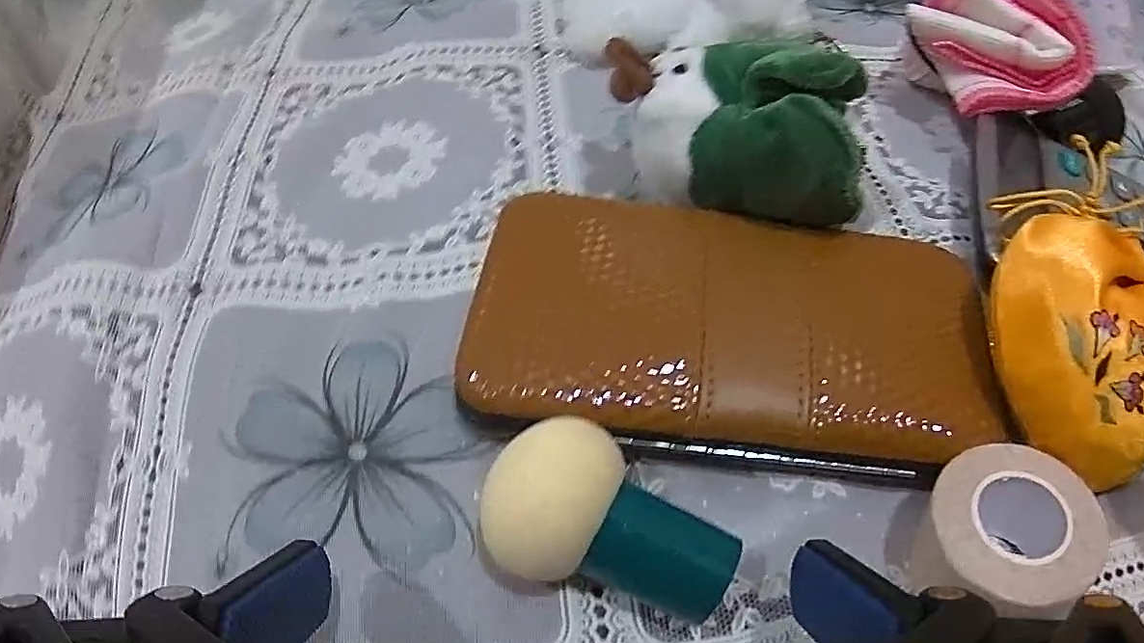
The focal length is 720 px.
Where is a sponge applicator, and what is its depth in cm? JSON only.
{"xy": [561, 511], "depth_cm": 14.9}
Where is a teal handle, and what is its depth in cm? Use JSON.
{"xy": [653, 550], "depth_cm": 14.8}
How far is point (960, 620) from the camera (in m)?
0.083
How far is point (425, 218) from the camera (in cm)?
24.1
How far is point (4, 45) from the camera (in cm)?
22.5
